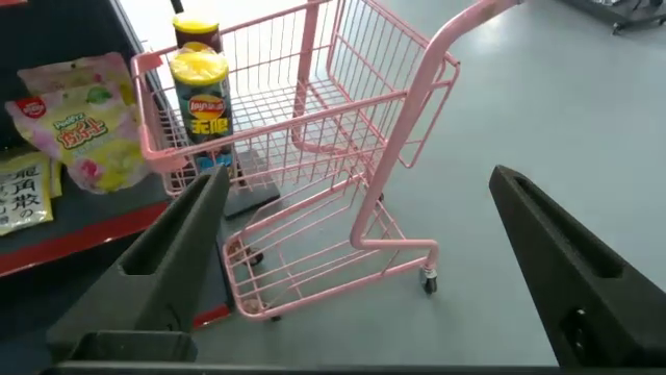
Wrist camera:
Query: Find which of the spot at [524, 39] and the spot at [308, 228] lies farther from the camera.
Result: spot at [524, 39]
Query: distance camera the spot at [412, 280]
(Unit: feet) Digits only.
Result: 3.6
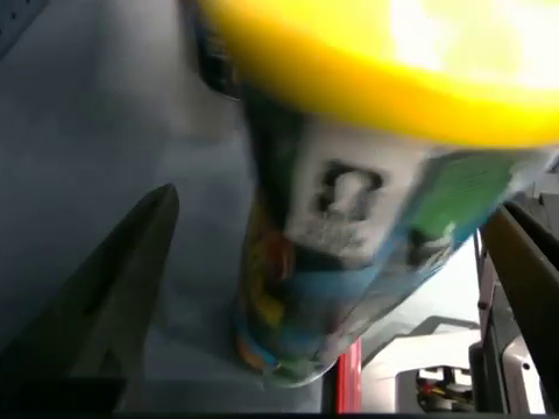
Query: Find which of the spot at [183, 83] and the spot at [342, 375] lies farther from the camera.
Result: spot at [183, 83]
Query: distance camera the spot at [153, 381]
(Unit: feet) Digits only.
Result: 0.7
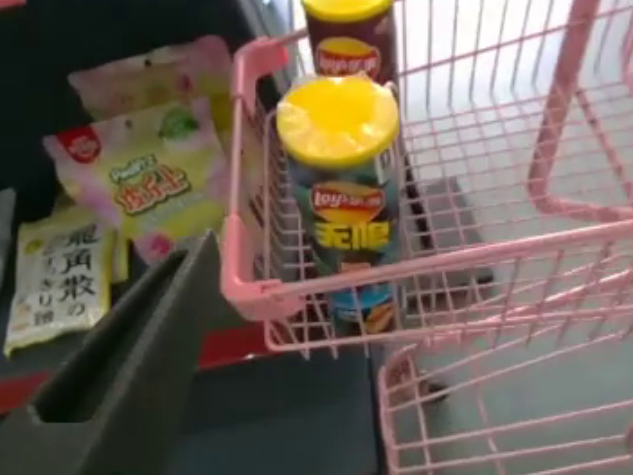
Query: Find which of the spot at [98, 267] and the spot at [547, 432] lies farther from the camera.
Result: spot at [547, 432]
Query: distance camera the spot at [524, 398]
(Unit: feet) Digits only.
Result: 3.3
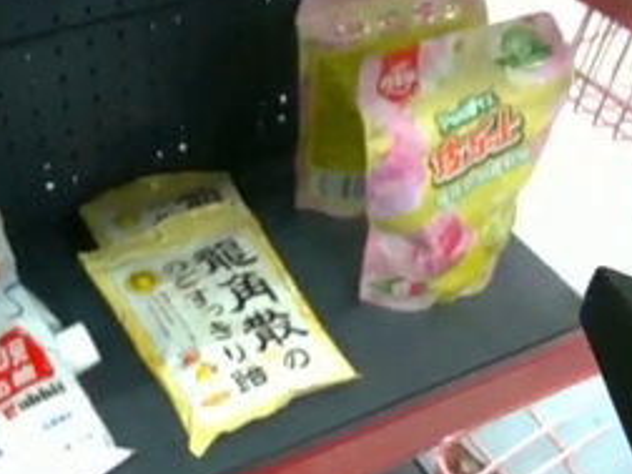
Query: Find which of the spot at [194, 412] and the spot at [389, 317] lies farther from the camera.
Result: spot at [389, 317]
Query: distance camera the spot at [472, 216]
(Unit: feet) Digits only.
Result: 2.0
